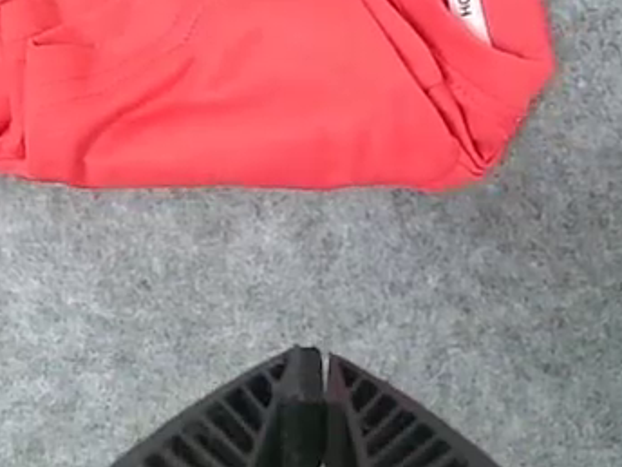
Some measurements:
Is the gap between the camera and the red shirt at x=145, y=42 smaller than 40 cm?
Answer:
Yes.
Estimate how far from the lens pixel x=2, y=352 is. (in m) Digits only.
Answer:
0.263
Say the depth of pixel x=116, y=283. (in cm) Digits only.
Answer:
26.8
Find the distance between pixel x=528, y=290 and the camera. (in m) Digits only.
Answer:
0.280
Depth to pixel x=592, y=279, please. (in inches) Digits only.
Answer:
11.1
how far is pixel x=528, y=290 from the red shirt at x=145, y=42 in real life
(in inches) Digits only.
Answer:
6.0
